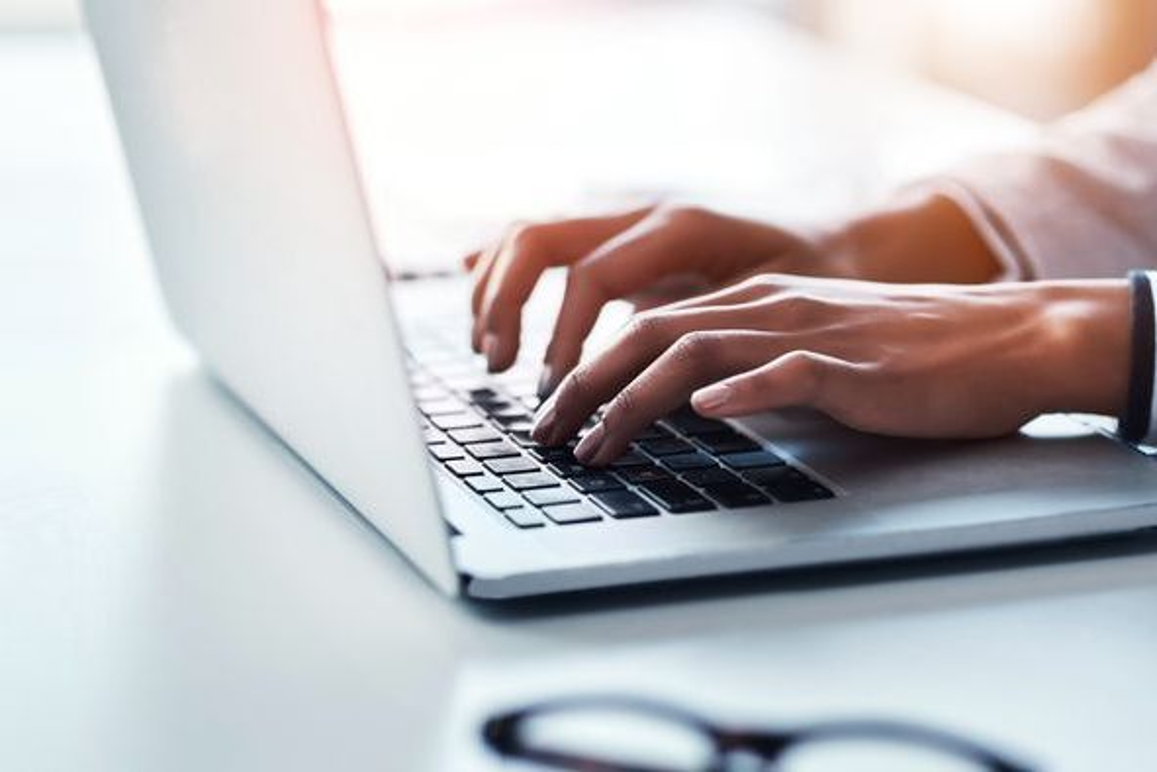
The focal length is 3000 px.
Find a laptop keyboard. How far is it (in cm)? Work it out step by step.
Pixel: (574, 488)
Endpoints: (421, 414), (829, 496)
Apparent size = √((829 − 421)² + (496 − 414)²) = 416 px
Real size ≈ 13.5 cm
Depth = focal length × real size ÷ apparent size = 3000 × 13.5 ÷ 416 = 97.4 cm
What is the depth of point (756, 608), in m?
0.892
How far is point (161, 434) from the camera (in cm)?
107.4
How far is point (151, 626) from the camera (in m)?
0.895
